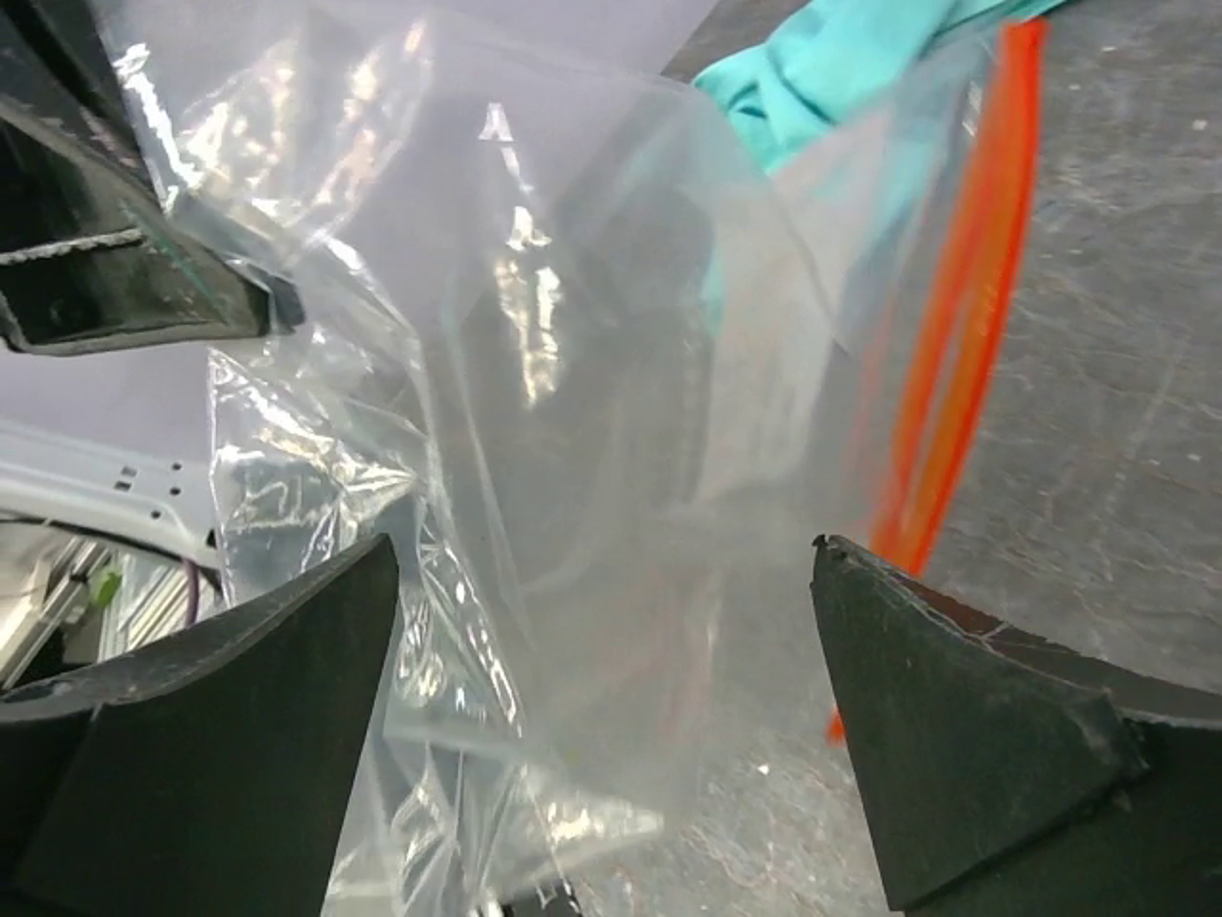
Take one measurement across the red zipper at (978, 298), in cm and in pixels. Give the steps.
Real size ≈ 4.1 cm
Edge pixels: (933, 286), (1009, 307)
Apparent size = √((1009 - 933)² + (307 - 286)²) = 79 px
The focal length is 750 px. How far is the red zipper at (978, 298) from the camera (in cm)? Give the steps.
Distance from the camera = focal length × real size / apparent size = 750 × 4.1 / 79 = 38.9 cm
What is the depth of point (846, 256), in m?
0.43
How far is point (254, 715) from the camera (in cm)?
8.9
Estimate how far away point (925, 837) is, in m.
0.10
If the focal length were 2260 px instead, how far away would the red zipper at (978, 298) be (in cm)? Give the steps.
Distance from the camera = focal length × real size / apparent size = 2260 × 4.1 / 79 = 117.3 cm
